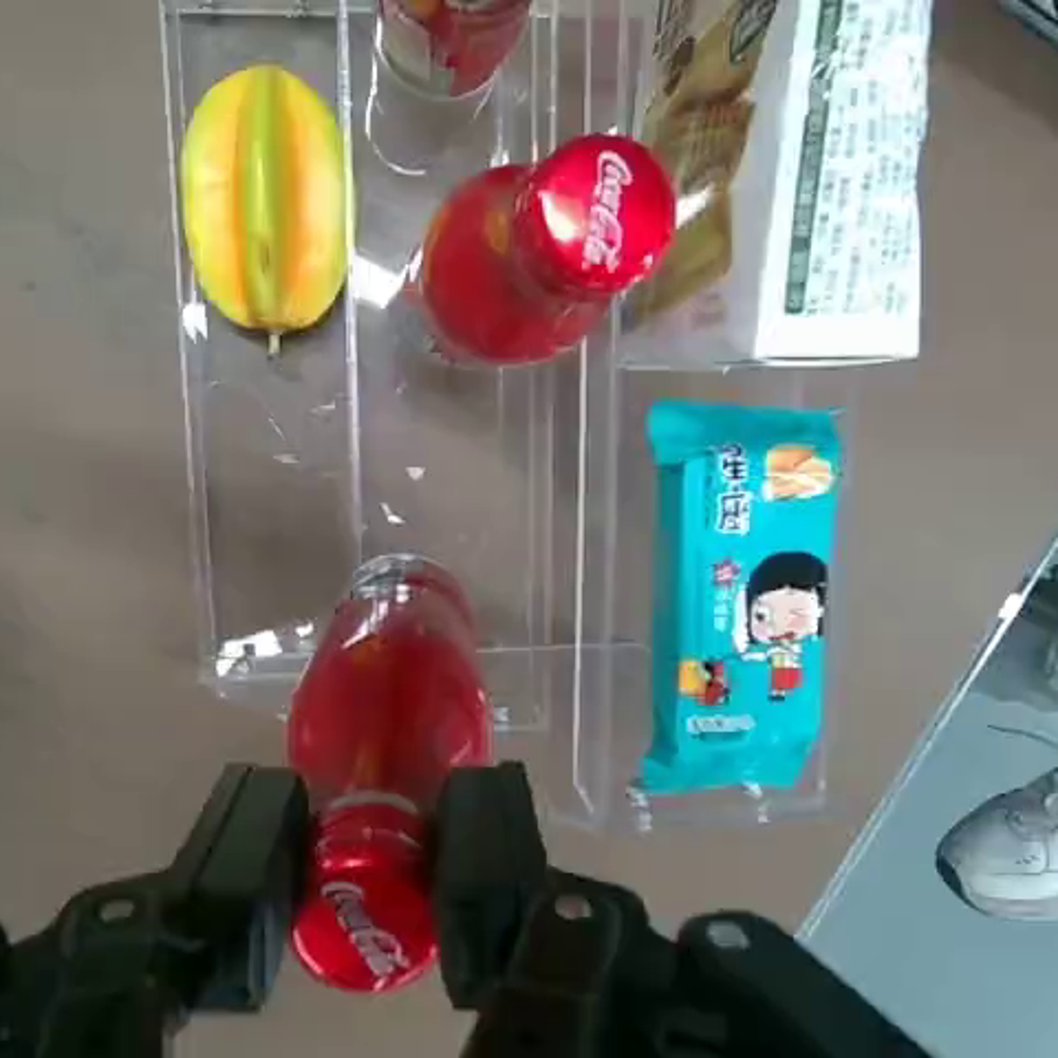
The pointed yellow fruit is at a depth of 33 cm.
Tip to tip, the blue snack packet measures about 12 cm.
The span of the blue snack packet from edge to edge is 5 cm.
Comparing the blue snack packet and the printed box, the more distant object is the blue snack packet.
